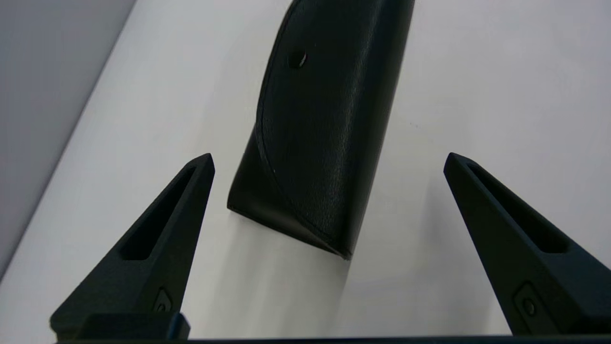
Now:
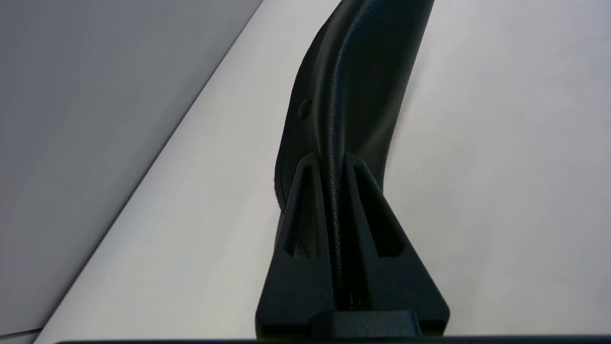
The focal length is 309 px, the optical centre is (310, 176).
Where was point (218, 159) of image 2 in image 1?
[119, 187]
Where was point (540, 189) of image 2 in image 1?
[517, 167]
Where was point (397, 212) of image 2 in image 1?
hidden
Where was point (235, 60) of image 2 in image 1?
[126, 56]
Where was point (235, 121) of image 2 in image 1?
[134, 135]
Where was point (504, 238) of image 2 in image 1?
hidden
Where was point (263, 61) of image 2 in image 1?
[160, 51]
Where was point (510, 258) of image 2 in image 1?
hidden
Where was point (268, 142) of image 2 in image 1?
[177, 156]
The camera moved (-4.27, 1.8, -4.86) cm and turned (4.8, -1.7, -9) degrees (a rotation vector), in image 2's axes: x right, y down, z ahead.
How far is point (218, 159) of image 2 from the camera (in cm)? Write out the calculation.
Match in image 1: (119, 187)
Lens distortion: small
With the camera's turn undone = (119, 187) rotated by (-4.8, 1.7, 9) degrees = (130, 184)
Shift in x = 130 - 218 = -88 px
Pixels from centre = 130 - 310 = -180 px
Depth = (focal length * move right - pixels from centre * move ahead) / shift = (309 * (-4.27) - (-180) * (-4.86)) / (-88) = (-1319.43 - 874.8) / (-88) = -2194.23 / (-88) = 24.9 cm
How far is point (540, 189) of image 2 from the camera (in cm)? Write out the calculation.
Match in image 1: (517, 167)
Lens distortion: small
With the camera's turn undone = (517, 167) rotated by (-4.8, 1.7, 9) degrees = (528, 227)
Shift in y = 227 - 189 = 38 px
Pixels from centre = 227 - 176 = 51 px
Depth = (focal length * move down - pixels from centre * move ahead) / shift = (309 * 1.8 - 51 * (-4.86)) / 38 = (556.2 - (-247.86)) / 38 = 804.06 / 38 = 21.2 cm
